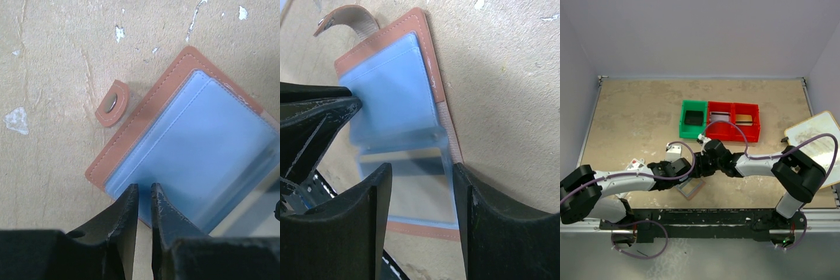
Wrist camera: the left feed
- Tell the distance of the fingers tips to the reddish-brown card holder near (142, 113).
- 0.047 m
